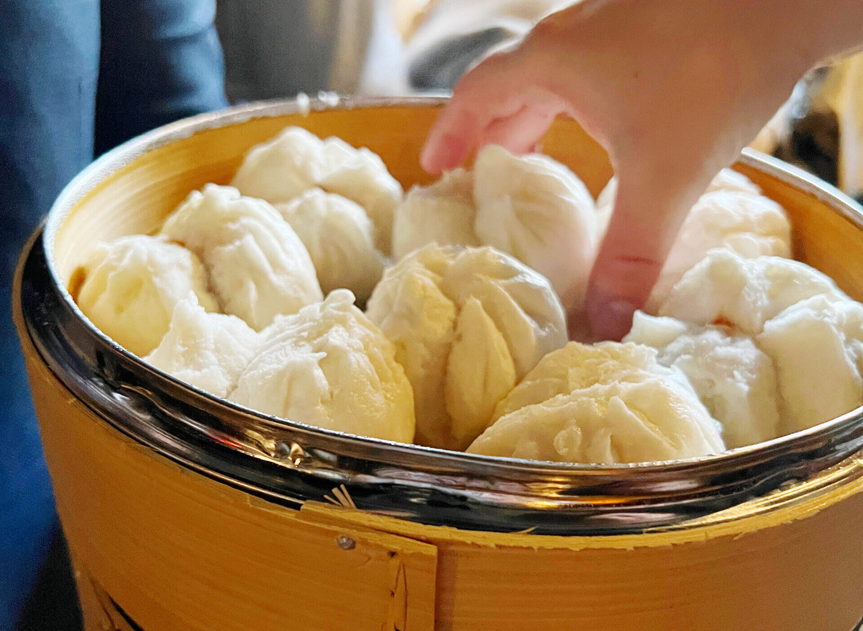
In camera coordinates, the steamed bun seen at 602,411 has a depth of 30.8cm.
